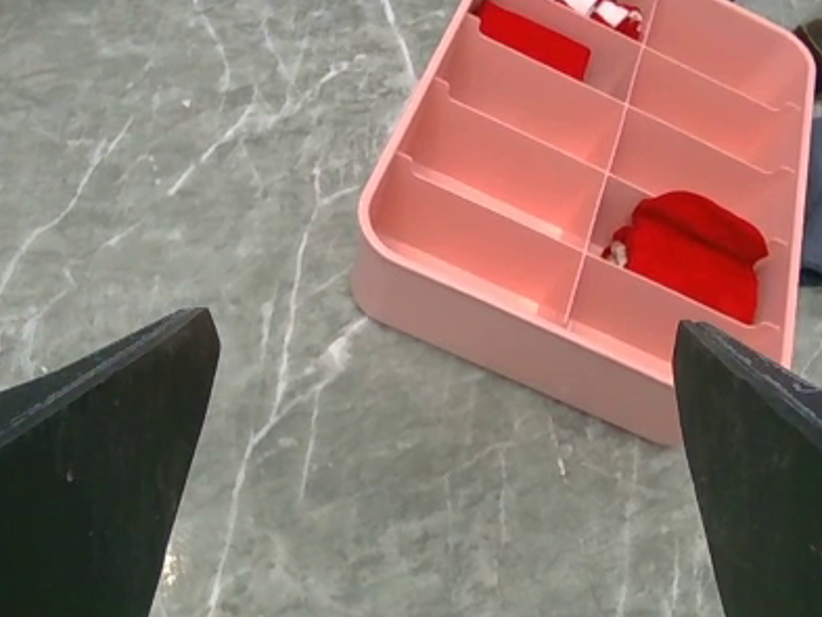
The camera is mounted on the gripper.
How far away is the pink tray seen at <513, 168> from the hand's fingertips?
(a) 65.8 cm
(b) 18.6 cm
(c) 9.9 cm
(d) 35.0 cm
(d) 35.0 cm
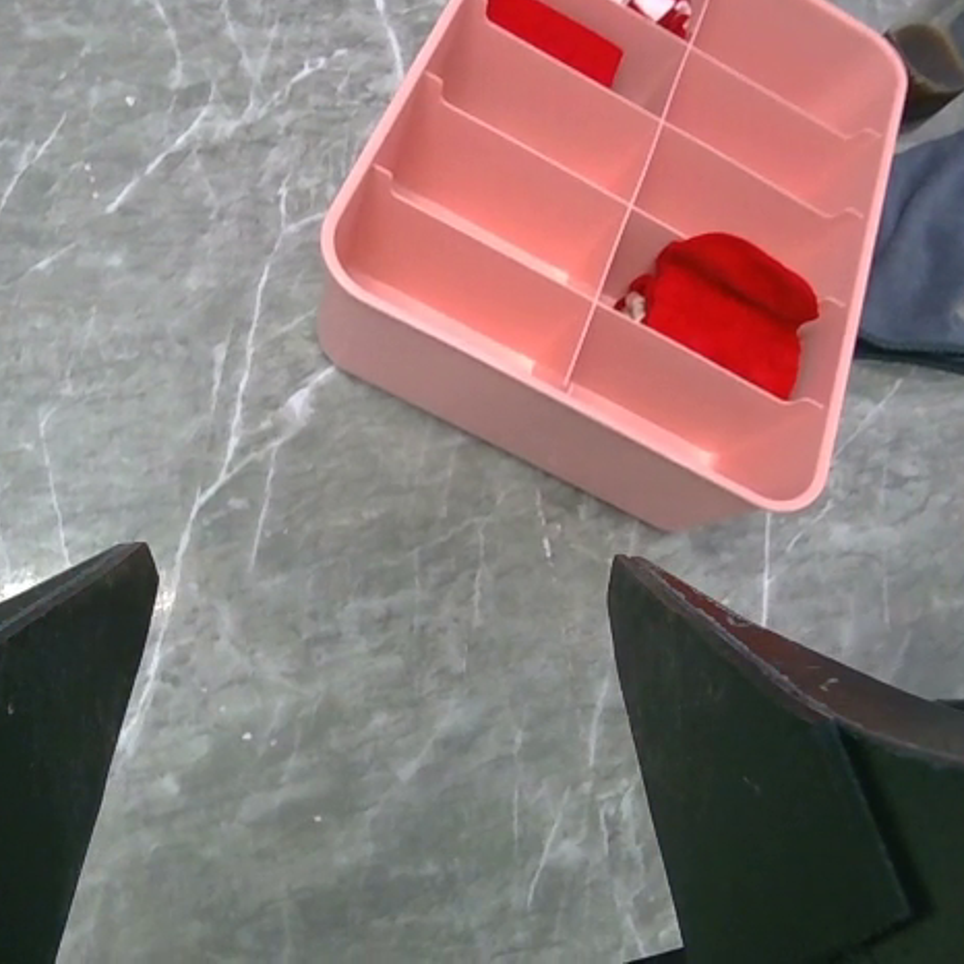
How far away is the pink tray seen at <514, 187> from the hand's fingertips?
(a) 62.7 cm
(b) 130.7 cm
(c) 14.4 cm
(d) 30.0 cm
(d) 30.0 cm
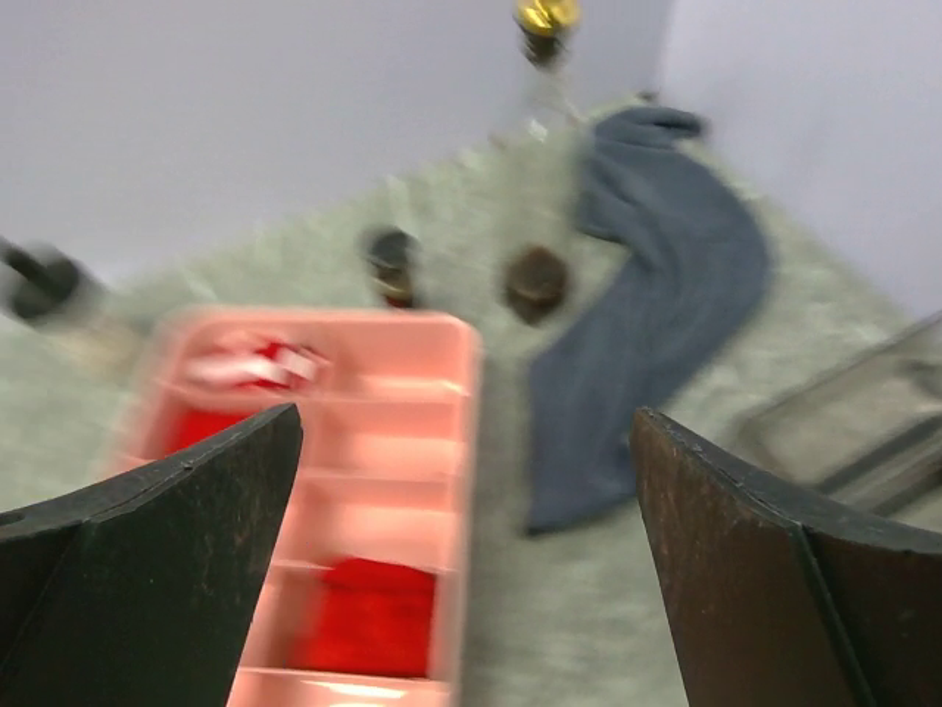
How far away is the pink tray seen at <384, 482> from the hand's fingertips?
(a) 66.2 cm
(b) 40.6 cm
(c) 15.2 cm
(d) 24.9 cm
(d) 24.9 cm
